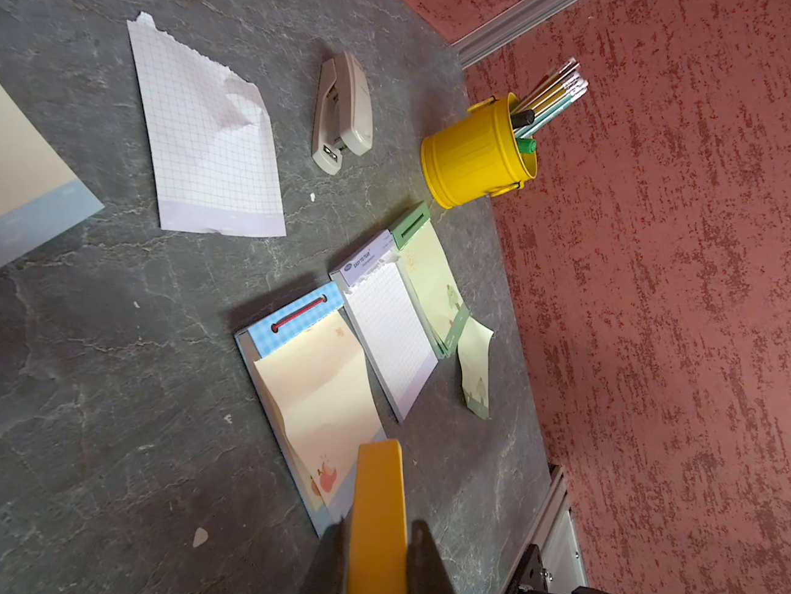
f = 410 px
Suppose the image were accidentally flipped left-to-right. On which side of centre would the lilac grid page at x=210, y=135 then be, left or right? right
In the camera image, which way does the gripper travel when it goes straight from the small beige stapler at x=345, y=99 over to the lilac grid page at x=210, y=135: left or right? left
